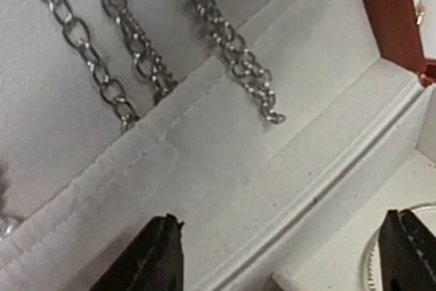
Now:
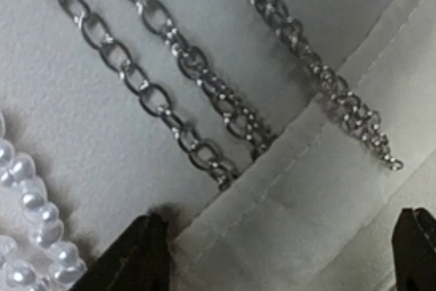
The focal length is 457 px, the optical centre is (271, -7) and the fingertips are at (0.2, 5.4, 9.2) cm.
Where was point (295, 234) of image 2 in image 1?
[187, 178]
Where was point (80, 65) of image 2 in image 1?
out of view
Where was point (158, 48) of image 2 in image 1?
out of view
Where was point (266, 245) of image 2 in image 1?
[161, 185]
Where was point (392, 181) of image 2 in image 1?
[277, 138]
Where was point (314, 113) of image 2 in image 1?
[213, 65]
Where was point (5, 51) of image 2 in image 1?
out of view
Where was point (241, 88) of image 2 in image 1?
[151, 30]
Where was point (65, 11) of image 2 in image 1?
out of view
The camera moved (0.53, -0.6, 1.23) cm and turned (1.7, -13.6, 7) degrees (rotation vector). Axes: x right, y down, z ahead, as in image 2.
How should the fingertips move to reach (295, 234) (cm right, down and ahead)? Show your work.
Match in image 1: (187, 178)
Lens distortion: too large to triangulate
Estimated depth ≈ 10.6 cm
Right of the camera ≈ 0.6 cm
Down from the camera ≈ 6.2 cm
From the fingertips = (right, down, depth) − fingertips = (0.6, 6.2, 10.6) − (0.2, 5.4, 9.2) = (0.4, 0.8, 1.4) cm
Between the fingers? maybe
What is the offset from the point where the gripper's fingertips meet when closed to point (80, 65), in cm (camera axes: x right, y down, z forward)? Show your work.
Match in image 1: out of view, so can't triangulate
Estimated depth ≈ 8.1 cm
Right of the camera ≈ -3.6 cm
Down from the camera ≈ 1.4 cm
From the fingertips = (right, down, depth) − fingertips = (-3.6, 1.4, 8.1) − (0.2, 5.4, 9.2) = (-3.8, -4.0, -1.1) cm
Between the fingers? no
